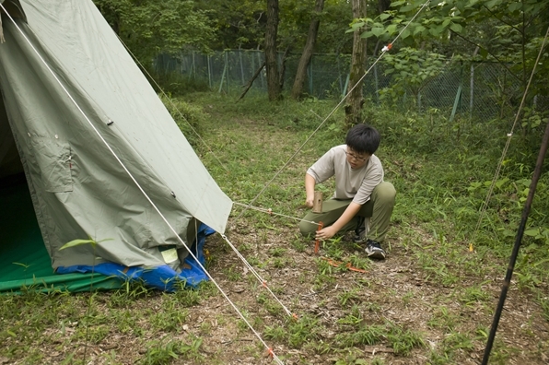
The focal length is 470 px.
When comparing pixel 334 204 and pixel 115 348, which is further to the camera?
pixel 334 204

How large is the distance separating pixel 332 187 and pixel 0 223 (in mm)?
3132

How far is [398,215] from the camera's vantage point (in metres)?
4.22

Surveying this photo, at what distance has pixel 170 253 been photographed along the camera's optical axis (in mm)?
2748

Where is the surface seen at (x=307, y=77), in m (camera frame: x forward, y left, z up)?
(11.36, -0.79, 2.53)

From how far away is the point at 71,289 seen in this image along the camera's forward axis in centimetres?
271

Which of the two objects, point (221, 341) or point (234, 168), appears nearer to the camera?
point (221, 341)

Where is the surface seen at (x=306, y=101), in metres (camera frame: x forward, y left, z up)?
(9.87, -0.67, 1.69)

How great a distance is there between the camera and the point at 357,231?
3.72 metres

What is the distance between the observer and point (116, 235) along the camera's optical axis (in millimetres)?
2725

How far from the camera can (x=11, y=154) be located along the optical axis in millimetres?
4523

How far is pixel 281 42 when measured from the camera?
44.1 ft

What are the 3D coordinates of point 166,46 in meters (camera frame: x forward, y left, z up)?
(9.49, 2.18, 2.74)

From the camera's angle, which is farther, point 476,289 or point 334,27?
point 334,27

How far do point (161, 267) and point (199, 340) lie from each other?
21.0 inches

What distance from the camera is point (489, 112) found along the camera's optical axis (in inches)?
280

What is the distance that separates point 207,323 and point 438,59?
17.4 ft

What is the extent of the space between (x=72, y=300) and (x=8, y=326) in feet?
1.10

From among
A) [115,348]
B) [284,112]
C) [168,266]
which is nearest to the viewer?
[115,348]

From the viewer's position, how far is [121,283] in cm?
271

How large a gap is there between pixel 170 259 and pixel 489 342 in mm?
1715

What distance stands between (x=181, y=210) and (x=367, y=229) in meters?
1.50

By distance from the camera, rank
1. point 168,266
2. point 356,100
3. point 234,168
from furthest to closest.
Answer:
point 356,100
point 234,168
point 168,266
